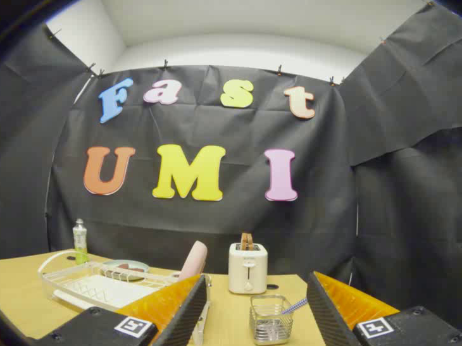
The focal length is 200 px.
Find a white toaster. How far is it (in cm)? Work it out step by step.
Position in the image: (247, 260)
Endpoints: (228, 267), (267, 269)
Size in pixels = √((267 − 228)² + (269 − 267)²) = 39 px
Real size ≈ 11.7 cm
Depth = focal length × real size / size in pixels = 200 × 11.7 / 39 = 60.0 cm
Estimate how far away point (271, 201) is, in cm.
97.4
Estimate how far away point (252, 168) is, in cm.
98.1
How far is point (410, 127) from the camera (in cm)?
63.9
